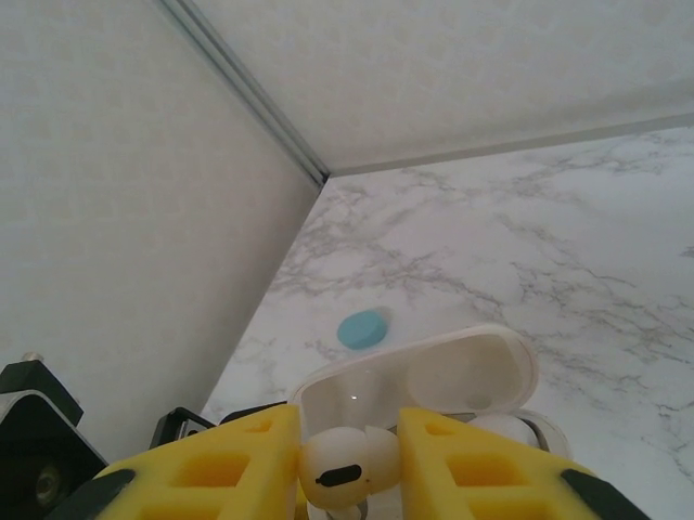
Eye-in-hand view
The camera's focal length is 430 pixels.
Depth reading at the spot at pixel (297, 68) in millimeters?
662

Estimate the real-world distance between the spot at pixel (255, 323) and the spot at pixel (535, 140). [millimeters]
499

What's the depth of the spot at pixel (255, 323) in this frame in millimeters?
684

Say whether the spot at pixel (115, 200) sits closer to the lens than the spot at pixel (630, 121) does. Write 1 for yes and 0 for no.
0

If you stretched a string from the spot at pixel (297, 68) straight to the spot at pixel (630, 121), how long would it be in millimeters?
468

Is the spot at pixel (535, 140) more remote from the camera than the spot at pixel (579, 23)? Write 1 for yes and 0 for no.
1

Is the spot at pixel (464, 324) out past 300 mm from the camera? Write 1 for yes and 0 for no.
1

